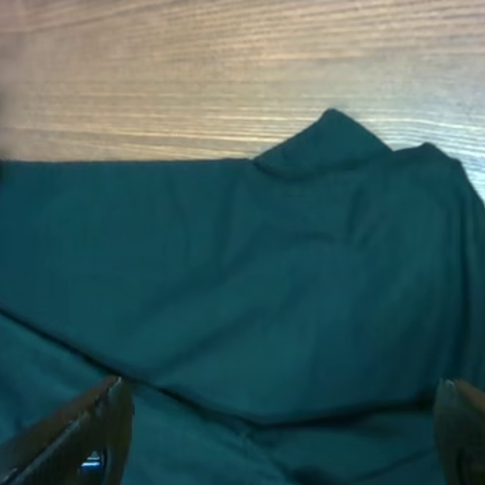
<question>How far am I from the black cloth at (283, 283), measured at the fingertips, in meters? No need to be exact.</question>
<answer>0.29 meters</answer>
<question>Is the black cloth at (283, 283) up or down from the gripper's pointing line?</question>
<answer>down</answer>
